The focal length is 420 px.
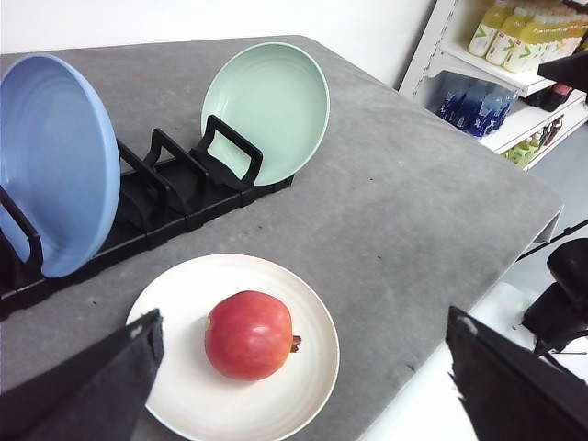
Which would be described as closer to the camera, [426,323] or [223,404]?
[223,404]

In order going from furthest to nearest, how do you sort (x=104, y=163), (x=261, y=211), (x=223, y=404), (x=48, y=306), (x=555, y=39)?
(x=555, y=39) → (x=261, y=211) → (x=48, y=306) → (x=223, y=404) → (x=104, y=163)

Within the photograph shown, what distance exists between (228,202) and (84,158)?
7.71 inches

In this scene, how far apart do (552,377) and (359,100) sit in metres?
0.922

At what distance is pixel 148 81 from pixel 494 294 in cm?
68.7

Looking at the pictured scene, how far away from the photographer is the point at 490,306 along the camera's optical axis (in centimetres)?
56.6

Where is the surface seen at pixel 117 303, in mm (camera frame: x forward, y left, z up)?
(423, 190, -85)

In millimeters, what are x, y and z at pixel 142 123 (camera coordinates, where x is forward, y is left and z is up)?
(669, 260, 154)

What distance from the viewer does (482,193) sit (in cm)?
79.0

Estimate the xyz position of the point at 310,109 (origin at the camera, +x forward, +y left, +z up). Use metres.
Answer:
(0.576, -0.007, 0.152)

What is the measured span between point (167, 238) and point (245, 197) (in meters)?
0.124

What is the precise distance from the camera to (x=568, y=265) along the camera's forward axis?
1.553 ft

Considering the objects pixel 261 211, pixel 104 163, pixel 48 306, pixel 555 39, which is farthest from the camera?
pixel 555 39

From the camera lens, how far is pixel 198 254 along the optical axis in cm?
49.8

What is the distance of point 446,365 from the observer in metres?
0.477

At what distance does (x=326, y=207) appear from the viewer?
0.630 metres

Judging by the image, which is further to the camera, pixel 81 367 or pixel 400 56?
pixel 400 56

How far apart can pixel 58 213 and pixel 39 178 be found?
0.046m

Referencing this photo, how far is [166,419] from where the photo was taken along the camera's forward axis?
335 millimetres

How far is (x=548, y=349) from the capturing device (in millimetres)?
523

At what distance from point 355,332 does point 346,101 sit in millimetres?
600

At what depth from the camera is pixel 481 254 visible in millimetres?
648

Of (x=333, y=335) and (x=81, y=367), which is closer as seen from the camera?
(x=81, y=367)
